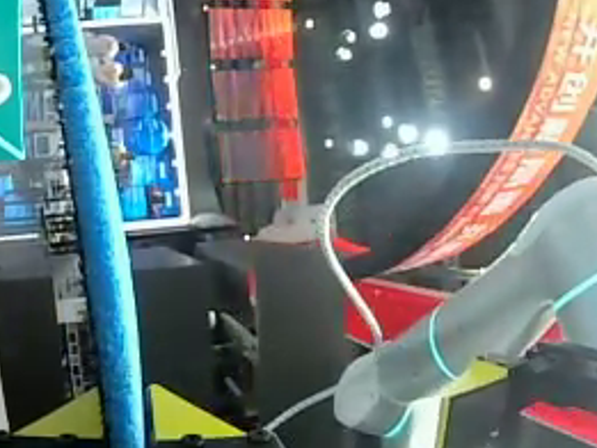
The z-distance from the camera to point (488, 60) is 15.5 ft.
Looking at point (447, 122) and point (339, 83), the one further back is point (339, 83).
The distance from the camera to point (305, 85) comes out to 22.2 ft.
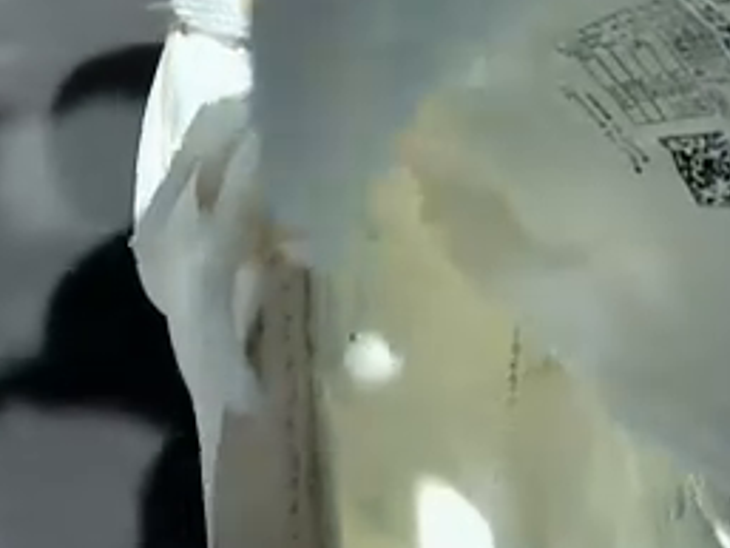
The z-distance from the camera to point (453, 387) is 0.5 ft.
The distance from the camera to point (44, 151) comes out to 0.5 ft.
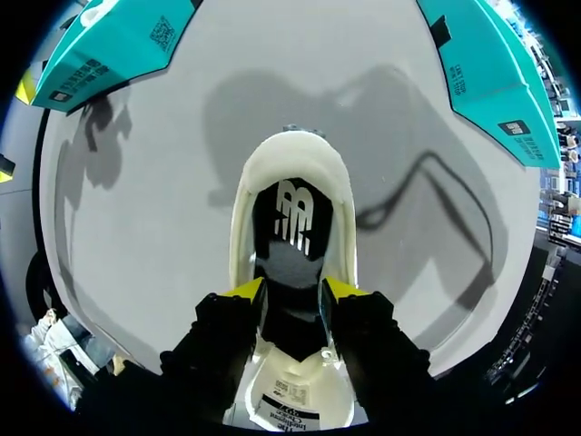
The z-distance from the camera to point (174, 194) is 0.6 ft.
The distance from the camera to point (398, 172) comes out to 0.6 ft.
